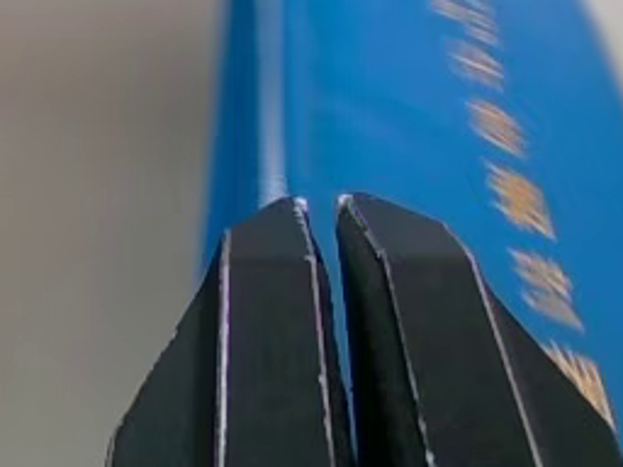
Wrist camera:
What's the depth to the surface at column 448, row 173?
16.5 centimeters

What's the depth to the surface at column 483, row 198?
16.7 centimeters

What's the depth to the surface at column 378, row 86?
16.9 centimeters

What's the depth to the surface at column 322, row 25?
17.2 centimeters

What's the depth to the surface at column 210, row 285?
7.5 centimeters

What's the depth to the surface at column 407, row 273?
7.5 centimeters

